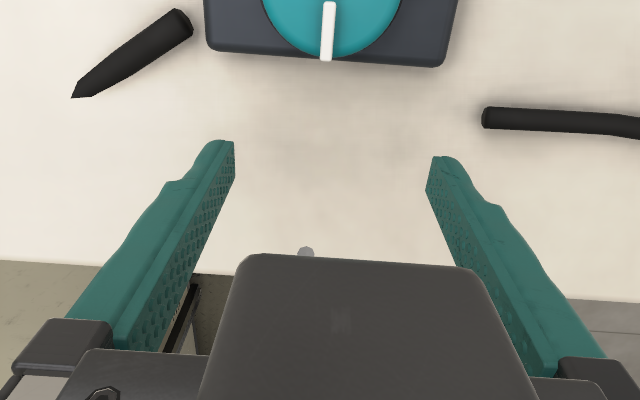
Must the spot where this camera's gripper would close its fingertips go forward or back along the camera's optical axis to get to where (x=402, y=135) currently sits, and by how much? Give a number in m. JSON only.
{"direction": "forward", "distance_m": 0.028}

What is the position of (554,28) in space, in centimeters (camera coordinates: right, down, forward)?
(9.9, -7.3, 17.0)

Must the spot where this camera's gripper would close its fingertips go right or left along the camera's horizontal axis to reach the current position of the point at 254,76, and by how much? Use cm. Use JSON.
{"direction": "left", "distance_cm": 3.5}

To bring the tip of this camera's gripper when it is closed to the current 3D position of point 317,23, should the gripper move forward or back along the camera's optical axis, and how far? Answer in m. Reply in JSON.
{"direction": "back", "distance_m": 0.038}

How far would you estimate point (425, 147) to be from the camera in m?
0.199

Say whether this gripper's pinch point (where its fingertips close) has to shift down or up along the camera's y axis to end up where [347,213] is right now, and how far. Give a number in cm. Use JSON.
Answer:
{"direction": "down", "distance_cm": 2.1}

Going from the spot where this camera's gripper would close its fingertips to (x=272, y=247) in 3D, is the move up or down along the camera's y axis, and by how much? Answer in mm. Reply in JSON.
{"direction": "down", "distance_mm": 42}

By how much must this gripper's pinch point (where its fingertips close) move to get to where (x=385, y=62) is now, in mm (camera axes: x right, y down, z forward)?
(22, -43, -2)

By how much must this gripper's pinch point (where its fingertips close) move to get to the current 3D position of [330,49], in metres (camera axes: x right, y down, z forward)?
(-0.002, -0.035, -0.037)

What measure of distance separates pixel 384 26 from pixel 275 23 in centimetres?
3.6

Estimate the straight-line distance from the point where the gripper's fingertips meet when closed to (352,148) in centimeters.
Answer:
3.6

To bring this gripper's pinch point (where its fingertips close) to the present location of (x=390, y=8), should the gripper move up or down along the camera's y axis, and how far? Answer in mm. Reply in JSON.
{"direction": "up", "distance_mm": 47}

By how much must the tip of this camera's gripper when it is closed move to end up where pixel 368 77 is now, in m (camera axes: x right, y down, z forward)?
(0.017, -0.042, 0.014)

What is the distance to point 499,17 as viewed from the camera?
0.168 meters

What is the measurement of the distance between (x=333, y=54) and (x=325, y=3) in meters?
0.017

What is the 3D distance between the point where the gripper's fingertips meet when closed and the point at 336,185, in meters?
0.044

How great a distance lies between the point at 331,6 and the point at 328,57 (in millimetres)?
15

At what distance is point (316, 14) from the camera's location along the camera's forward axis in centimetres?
12.9

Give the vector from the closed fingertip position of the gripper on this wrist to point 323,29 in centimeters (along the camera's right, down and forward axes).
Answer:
(-0.4, -4.0, -4.0)

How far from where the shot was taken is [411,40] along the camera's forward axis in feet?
0.523
